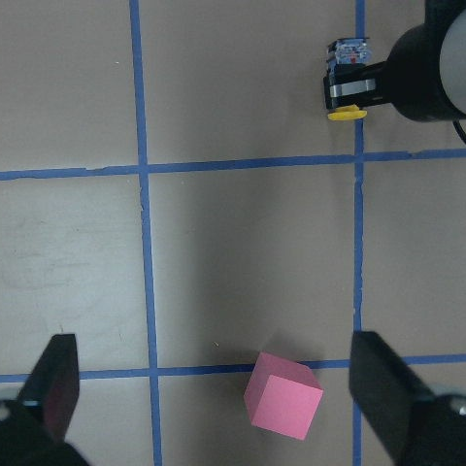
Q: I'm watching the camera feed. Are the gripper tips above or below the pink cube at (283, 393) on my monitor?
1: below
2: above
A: 2
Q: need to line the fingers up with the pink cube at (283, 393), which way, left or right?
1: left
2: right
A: 2
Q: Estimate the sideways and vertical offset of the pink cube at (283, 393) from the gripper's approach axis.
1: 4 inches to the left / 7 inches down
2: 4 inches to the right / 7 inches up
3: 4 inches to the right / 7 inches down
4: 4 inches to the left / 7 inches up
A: 3
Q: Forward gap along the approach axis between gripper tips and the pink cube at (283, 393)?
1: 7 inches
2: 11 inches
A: 2
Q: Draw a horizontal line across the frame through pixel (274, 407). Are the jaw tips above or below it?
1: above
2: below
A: 1
